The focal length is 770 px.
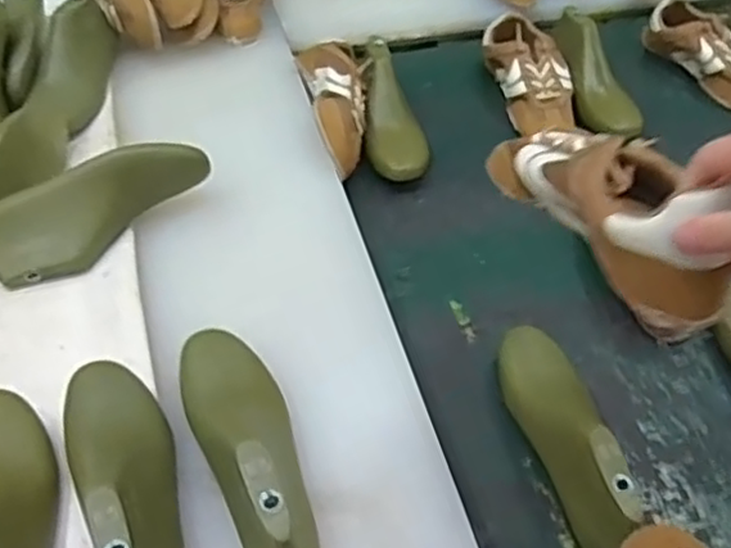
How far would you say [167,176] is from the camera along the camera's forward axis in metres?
0.796

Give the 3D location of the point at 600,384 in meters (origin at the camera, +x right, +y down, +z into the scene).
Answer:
(0.232, 0.109, 0.744)

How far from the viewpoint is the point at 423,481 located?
627 mm

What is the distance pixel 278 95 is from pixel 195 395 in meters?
0.474

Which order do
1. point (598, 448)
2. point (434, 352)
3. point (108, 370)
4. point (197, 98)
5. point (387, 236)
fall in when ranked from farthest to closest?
point (197, 98) → point (387, 236) → point (434, 352) → point (108, 370) → point (598, 448)

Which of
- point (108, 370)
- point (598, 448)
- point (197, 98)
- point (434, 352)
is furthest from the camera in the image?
point (197, 98)

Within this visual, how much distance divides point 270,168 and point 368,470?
1.338 feet

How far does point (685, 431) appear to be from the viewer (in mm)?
712

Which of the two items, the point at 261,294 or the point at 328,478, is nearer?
the point at 328,478

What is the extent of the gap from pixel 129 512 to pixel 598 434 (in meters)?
0.357

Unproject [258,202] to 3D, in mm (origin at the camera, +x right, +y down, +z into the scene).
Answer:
(-119, -80, 876)

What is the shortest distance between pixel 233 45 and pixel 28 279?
447 mm

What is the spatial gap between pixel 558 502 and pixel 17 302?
54.2 centimetres

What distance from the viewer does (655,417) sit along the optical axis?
2.371 ft

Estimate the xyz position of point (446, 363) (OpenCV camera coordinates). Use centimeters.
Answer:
(8.1, 8.9, 75.6)

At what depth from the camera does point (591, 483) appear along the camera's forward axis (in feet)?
1.994

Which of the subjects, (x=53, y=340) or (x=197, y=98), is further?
(x=197, y=98)

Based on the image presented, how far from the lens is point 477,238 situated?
0.875 meters

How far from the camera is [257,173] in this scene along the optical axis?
90.3 centimetres

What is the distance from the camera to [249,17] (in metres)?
1.066

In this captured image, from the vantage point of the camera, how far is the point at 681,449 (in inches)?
27.57

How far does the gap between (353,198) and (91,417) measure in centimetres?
42.0

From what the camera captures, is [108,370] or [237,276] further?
[237,276]
